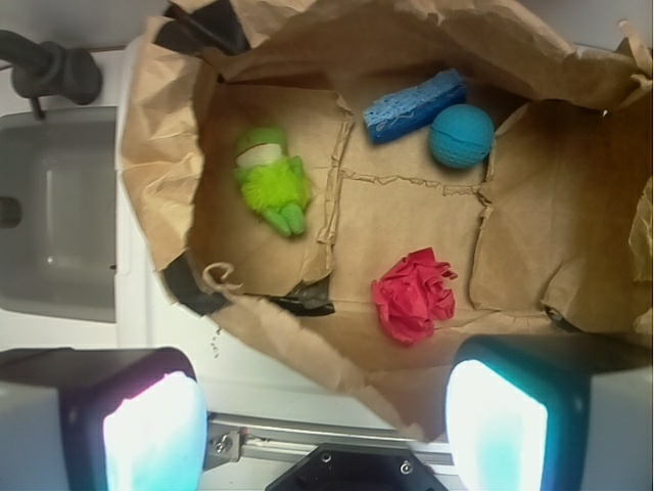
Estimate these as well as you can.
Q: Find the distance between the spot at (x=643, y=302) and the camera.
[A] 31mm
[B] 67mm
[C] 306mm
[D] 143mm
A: D
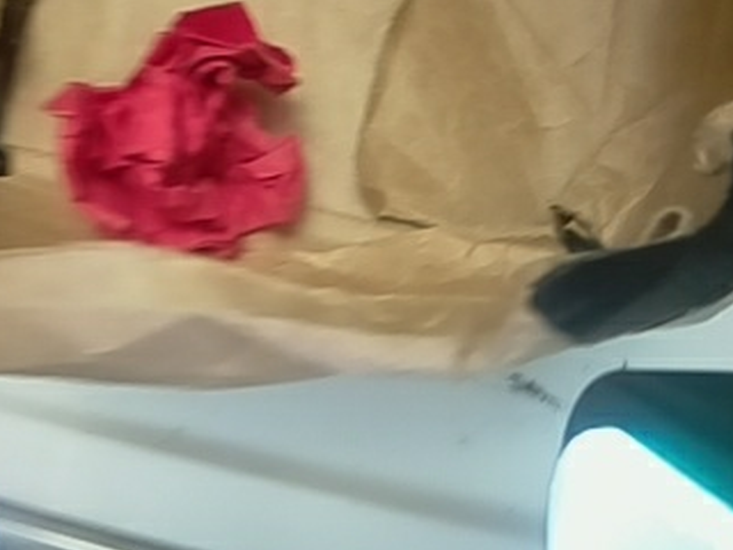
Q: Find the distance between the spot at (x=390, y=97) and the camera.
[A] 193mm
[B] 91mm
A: A
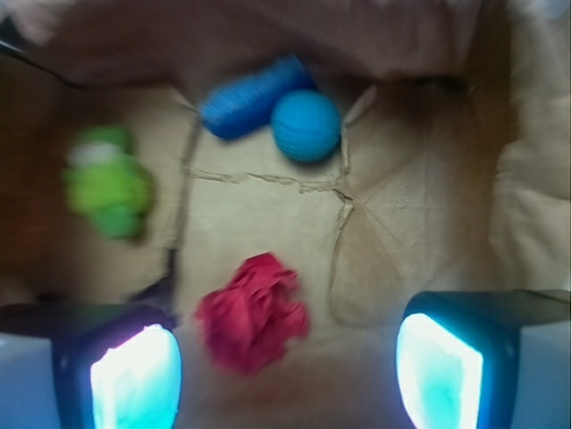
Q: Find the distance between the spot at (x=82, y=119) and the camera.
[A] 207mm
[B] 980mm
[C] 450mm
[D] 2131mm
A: A
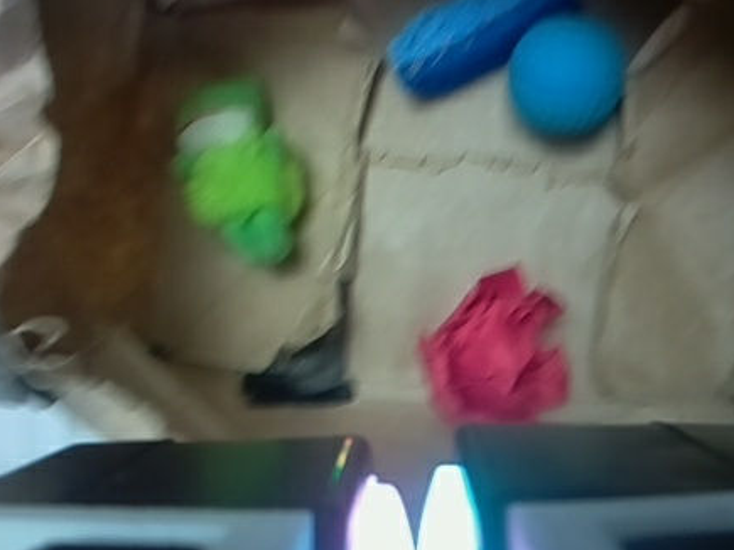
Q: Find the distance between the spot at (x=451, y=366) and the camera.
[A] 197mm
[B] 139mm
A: A
